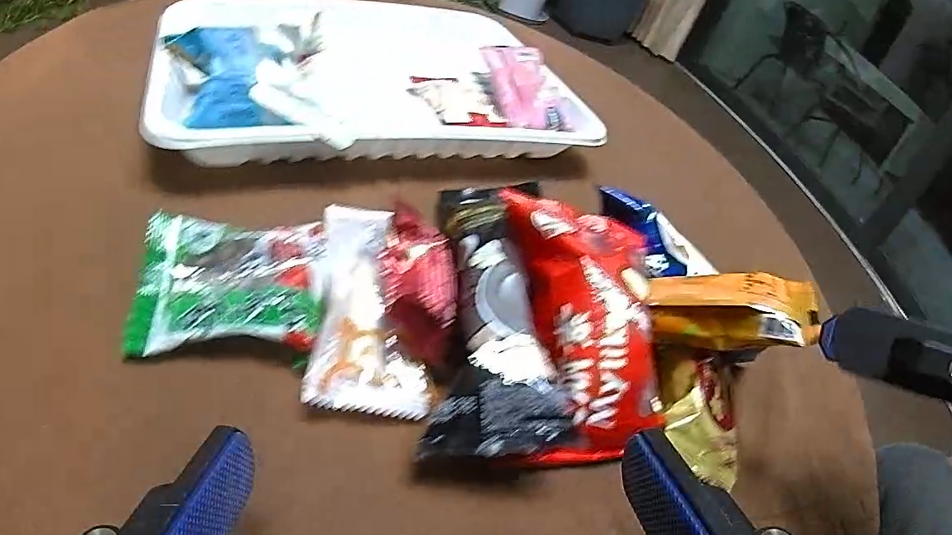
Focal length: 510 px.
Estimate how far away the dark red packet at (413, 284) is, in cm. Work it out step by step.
True span ≈ 3.0 cm
Endpoints: (382, 289), (458, 279)
Span in the image = √((458 − 382)² + (289 − 279)²) = 77 px
Distance = focal length × true span / span in the image = 510 × 3.0 / 77 = 19.9 cm
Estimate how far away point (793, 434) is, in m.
0.252
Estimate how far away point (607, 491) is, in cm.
20.9
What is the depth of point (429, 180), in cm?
31.5
